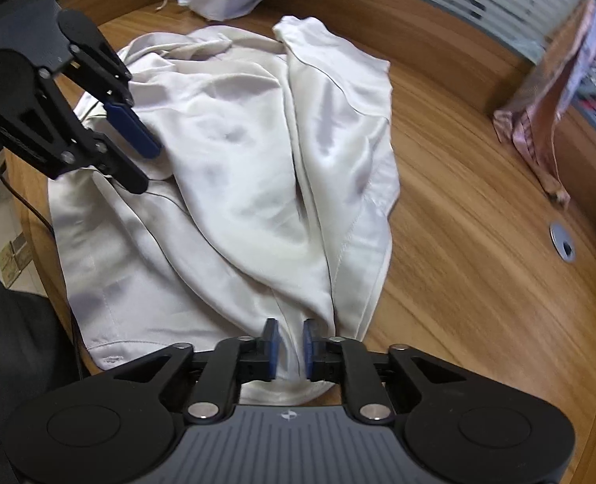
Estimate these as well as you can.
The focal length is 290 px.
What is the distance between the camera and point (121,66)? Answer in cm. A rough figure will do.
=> approx. 18 cm
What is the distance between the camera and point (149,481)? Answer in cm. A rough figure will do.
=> approx. 3 cm
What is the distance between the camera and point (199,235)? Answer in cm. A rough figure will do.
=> approx. 20 cm
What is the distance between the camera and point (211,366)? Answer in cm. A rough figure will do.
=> approx. 8 cm
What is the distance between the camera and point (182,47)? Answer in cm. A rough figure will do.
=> approx. 33 cm
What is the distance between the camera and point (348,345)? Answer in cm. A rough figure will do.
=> approx. 9 cm
